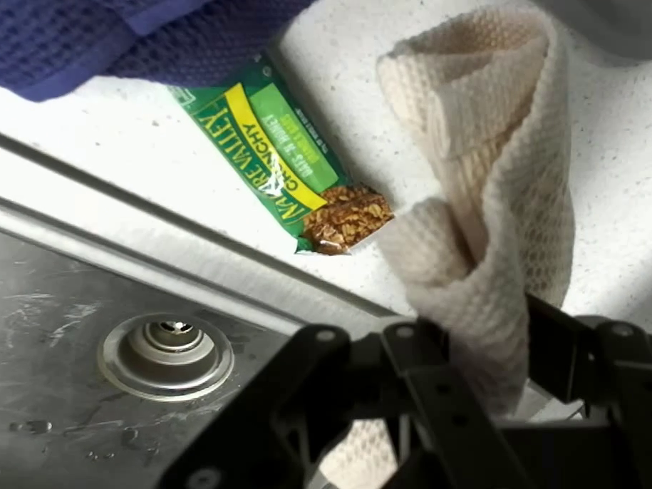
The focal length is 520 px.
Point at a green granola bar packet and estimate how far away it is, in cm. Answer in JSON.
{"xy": [246, 111], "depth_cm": 21.4}
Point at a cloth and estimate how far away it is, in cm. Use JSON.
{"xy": [477, 248], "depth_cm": 14.1}
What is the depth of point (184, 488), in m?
0.08
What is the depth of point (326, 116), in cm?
24.3
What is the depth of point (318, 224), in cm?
25.4
